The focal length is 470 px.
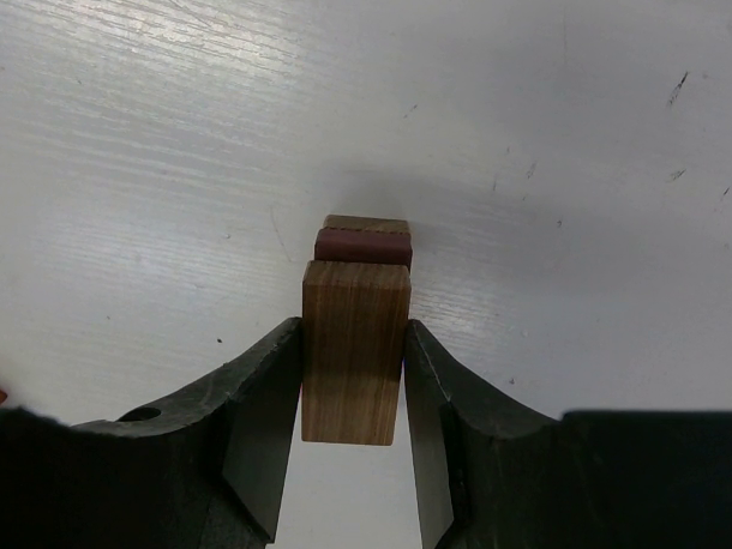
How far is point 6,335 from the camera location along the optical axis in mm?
188

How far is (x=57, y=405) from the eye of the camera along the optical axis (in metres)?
0.203

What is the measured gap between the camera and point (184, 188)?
164mm

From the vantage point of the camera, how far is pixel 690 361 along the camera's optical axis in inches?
7.62

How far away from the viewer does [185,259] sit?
0.574 ft

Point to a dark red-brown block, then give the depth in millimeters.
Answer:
(363,246), 147 millimeters

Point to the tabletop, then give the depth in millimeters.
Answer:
(120, 130), 156 millimeters

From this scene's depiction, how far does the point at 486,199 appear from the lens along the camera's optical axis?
0.166 meters

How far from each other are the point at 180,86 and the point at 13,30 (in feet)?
0.168

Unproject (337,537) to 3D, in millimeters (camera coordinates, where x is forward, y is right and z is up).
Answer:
(237, -14, -133)

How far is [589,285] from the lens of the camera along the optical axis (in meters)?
0.179

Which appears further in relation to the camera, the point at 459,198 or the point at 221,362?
the point at 221,362

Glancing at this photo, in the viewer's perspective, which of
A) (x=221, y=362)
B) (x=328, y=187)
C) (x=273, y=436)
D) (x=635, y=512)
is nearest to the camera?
(x=635, y=512)

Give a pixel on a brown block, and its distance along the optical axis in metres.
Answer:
(366, 222), 0.162 metres

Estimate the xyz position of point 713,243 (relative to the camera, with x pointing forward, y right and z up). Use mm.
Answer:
(172, 130, 11)

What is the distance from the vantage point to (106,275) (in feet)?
0.583

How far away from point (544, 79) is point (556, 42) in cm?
1.1

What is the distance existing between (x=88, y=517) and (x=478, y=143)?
5.76 inches

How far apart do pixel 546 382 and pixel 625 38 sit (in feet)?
0.431

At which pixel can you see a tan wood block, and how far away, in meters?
[353,347], 0.141 meters

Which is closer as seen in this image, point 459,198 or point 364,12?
point 364,12
